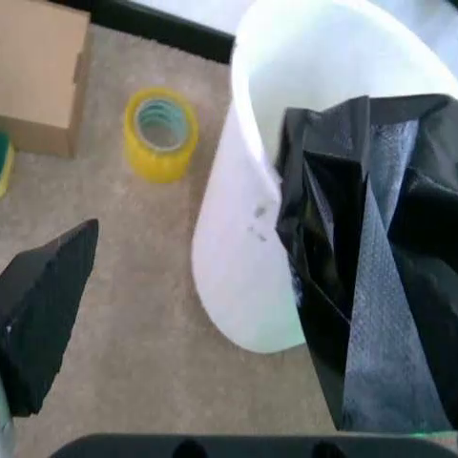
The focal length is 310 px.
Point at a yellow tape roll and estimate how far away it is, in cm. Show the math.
Location: (160, 164)
Edge pixels: (125, 135), (197, 135)
Size in pixels = 197 - 125 = 72 px
Real size ≈ 11.8 cm
Depth = focal length · real size / size in pixels = 310 · 11.8 / 72 = 50.8 cm
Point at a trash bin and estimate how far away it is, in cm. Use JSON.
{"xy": [313, 54], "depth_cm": 35.3}
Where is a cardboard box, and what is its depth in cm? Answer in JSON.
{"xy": [10, 59], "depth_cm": 45.3}
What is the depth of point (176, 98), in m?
0.53
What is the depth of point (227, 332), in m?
0.44
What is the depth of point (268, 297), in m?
0.33
